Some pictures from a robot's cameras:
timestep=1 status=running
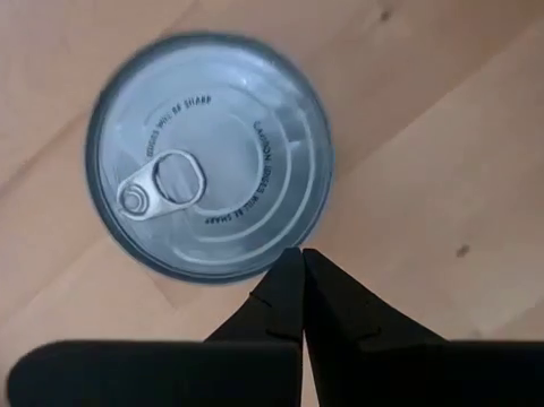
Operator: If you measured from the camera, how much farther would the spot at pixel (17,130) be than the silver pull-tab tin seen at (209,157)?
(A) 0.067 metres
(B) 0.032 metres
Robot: B
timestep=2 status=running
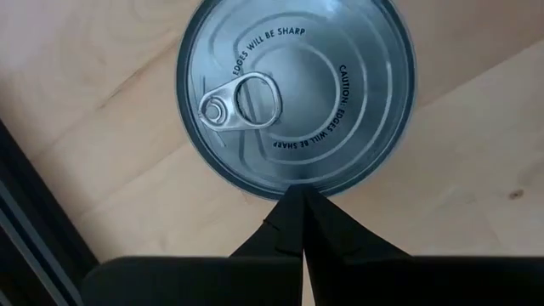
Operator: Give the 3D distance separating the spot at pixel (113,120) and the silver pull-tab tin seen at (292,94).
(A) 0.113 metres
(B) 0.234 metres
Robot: A
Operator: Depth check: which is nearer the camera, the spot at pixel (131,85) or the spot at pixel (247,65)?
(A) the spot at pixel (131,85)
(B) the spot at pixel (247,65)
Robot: B
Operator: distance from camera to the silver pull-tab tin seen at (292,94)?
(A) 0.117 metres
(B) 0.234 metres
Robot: A
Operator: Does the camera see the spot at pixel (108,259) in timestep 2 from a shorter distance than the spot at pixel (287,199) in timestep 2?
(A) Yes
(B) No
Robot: B
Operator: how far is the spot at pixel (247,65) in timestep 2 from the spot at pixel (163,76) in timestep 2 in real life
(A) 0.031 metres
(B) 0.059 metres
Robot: B
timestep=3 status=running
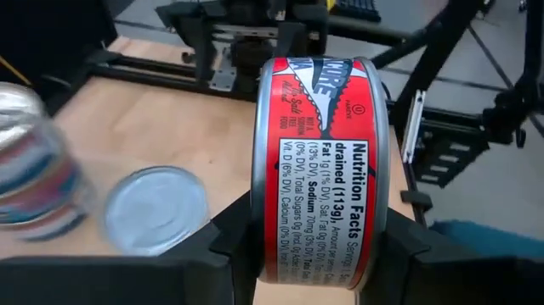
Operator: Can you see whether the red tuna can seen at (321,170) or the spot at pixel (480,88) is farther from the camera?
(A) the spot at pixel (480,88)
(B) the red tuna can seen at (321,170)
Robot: A
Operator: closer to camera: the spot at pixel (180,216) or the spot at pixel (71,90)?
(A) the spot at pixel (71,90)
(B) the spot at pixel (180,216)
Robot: B
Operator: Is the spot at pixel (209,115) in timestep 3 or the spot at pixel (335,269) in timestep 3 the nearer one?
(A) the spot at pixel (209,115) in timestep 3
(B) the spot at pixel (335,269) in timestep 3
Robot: B
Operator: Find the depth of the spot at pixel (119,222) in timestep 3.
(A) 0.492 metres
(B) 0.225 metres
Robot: B
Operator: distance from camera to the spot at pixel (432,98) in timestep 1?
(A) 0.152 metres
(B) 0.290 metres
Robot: A
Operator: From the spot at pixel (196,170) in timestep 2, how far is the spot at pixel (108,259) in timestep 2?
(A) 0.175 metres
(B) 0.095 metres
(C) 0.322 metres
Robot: B
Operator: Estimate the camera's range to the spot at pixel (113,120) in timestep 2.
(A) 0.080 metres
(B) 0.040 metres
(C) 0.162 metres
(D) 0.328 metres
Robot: C
